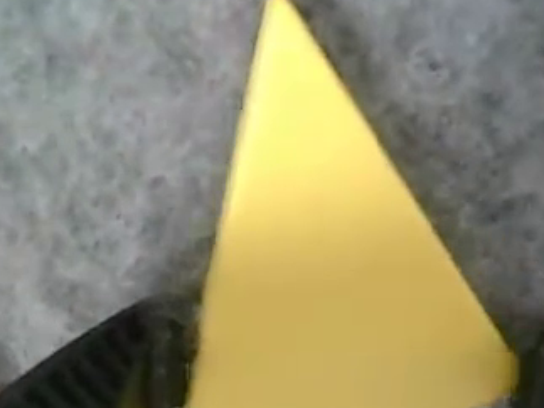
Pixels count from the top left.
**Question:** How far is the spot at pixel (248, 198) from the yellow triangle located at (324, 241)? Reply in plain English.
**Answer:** The spot at pixel (248, 198) and the yellow triangle located at (324, 241) sit about 0.013 meters from each other.

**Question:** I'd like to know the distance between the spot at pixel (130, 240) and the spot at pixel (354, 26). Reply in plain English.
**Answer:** Between the spot at pixel (130, 240) and the spot at pixel (354, 26), the distance is 0.044 meters.

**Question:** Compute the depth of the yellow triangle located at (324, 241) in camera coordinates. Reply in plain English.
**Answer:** The yellow triangle located at (324, 241) has a depth from the camera of 0.107 meters.

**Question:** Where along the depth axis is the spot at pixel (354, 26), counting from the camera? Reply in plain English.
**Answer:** The z-distance from the camera to the spot at pixel (354, 26) is 0.102 meters.

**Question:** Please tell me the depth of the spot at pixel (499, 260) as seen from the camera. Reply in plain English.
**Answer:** Along the camera's viewing axis, the spot at pixel (499, 260) is 0.119 meters out.

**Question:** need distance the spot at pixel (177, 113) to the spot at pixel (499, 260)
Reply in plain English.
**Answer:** The distance of the spot at pixel (177, 113) from the spot at pixel (499, 260) is about 0.053 meters.

